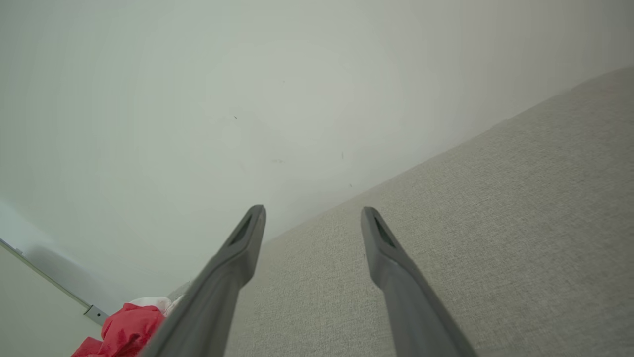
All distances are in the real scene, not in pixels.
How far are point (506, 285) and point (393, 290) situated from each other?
0.163 m

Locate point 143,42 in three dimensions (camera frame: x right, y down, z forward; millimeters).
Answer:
(-413, -330, 571)

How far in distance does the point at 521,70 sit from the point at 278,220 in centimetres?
73.2

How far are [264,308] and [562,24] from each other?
773mm

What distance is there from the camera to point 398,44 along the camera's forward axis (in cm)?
52.0

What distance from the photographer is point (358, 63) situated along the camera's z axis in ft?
1.791

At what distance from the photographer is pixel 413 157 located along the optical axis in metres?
0.635

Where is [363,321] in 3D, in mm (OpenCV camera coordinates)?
(45, 131, 222)

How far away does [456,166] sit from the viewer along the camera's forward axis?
1.059 ft

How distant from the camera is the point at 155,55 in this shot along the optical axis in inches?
22.92

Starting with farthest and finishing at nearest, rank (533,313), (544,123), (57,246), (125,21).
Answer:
(57,246) > (125,21) > (544,123) > (533,313)

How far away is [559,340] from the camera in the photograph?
13.6 cm

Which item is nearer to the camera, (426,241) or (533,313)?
(533,313)

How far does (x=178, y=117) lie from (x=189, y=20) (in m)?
0.238

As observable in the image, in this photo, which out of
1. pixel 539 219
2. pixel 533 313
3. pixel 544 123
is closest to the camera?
pixel 533 313

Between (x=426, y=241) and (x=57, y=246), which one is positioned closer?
(x=426, y=241)

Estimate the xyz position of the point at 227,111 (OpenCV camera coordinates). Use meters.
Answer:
(-0.226, -0.176, 0.630)

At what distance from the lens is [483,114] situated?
568 millimetres

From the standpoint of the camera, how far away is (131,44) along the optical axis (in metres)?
0.575

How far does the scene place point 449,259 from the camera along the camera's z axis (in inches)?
8.60

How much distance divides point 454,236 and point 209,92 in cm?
61.7

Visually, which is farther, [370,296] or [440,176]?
[440,176]

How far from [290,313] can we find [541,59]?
702 mm
